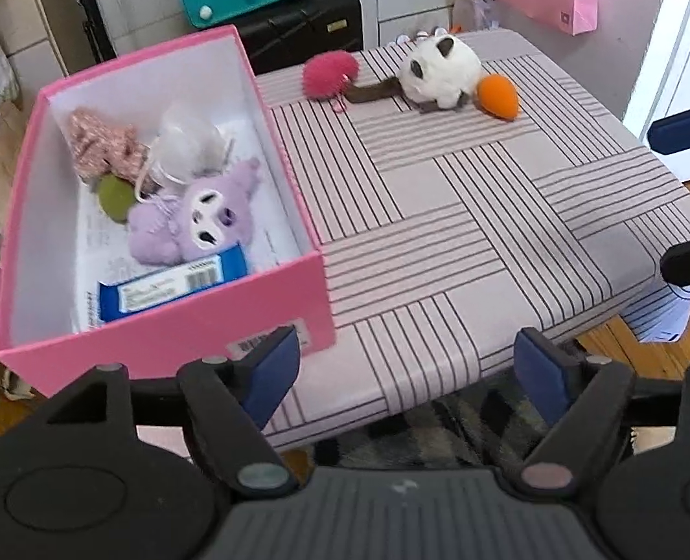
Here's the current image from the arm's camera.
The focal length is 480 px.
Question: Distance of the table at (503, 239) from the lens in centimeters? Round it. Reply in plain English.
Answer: From the viewpoint of this photo, the table at (503, 239) is 38 cm away.

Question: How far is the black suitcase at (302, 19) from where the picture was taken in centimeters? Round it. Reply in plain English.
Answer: In camera coordinates, the black suitcase at (302, 19) has a depth of 91 cm.

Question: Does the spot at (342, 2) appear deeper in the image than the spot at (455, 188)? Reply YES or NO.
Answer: YES

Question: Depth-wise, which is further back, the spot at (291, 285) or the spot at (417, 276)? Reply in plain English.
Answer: Between the spot at (291, 285) and the spot at (417, 276), the one lying at greater depth is the spot at (417, 276).

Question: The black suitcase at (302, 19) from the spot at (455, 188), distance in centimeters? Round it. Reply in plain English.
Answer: The straight-line distance between the black suitcase at (302, 19) and the spot at (455, 188) is 70 cm.

